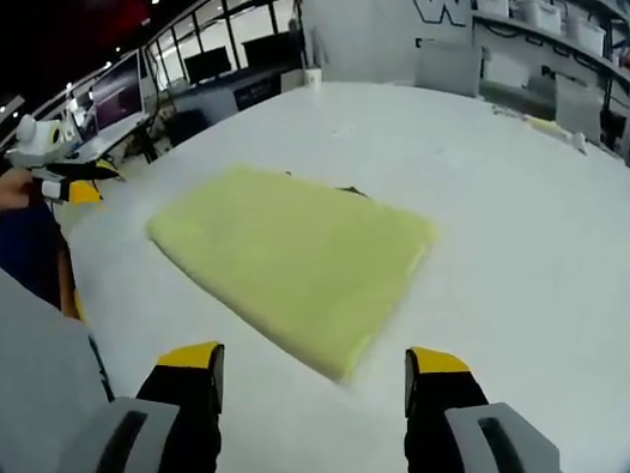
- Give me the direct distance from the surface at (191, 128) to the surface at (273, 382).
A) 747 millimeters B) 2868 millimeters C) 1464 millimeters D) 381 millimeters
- B
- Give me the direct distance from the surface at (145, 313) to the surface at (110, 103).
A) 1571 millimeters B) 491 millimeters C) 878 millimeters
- C
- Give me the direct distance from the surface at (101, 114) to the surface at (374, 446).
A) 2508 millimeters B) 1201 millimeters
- B
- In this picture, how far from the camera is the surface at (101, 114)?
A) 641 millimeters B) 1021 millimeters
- A
